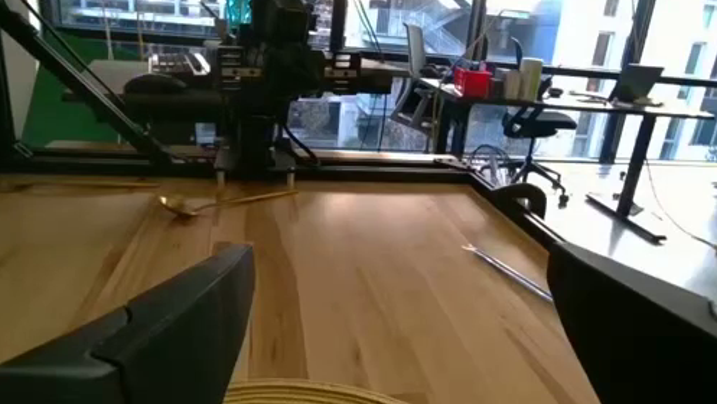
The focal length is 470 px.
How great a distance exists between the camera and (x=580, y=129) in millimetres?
4175

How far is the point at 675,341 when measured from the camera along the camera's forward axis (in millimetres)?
70

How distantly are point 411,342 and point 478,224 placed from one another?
11.56 inches

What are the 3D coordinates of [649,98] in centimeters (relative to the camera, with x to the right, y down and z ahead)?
(195.4, -69.2, 304.9)

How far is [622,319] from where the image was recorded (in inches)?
3.21

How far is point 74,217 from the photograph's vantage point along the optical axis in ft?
1.84

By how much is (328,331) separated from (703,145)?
18.006 feet

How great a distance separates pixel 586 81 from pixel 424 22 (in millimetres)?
1481

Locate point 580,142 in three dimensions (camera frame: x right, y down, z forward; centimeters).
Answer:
(204.2, -55.2, 422.5)

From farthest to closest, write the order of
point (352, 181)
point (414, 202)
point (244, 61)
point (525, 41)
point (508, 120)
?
1. point (525, 41)
2. point (508, 120)
3. point (352, 181)
4. point (414, 202)
5. point (244, 61)

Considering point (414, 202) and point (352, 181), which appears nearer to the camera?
point (414, 202)

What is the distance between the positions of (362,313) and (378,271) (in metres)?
0.08

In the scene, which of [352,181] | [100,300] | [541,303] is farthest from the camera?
[352,181]

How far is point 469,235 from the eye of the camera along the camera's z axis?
0.61m

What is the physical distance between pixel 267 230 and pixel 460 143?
9.285 feet

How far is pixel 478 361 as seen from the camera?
0.39 metres

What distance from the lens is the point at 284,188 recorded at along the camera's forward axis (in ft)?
2.32

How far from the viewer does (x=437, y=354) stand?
15.30 inches

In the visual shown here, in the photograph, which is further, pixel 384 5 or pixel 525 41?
pixel 525 41

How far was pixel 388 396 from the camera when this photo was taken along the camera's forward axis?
0.34 meters

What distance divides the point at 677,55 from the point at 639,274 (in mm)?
5162

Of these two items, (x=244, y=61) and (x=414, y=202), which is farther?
(x=414, y=202)

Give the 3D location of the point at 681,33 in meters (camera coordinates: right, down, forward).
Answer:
(2.924, -1.521, 4.075)
